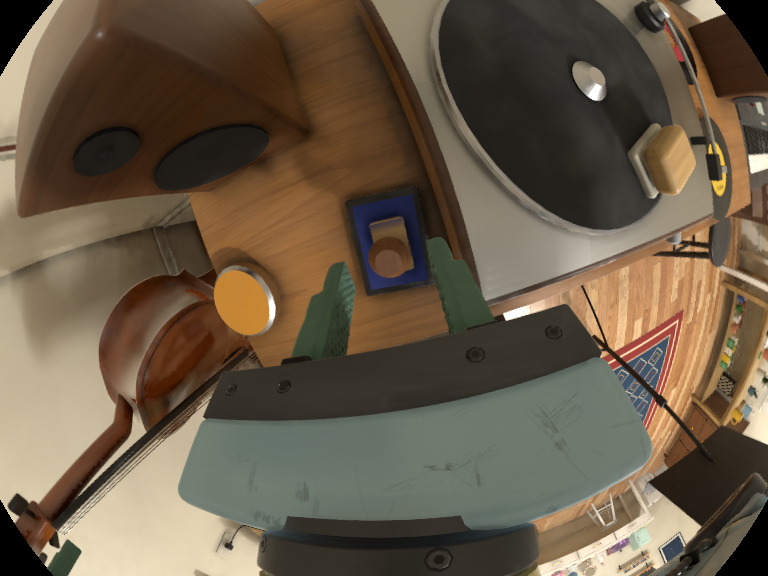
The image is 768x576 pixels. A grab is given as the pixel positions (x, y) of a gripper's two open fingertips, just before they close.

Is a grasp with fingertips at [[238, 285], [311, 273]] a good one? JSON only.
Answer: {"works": false, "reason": "finger_hits_object"}

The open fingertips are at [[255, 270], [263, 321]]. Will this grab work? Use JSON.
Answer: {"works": false, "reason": "too_narrow"}

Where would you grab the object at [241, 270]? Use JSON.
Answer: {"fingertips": [[228, 262], [273, 331]]}

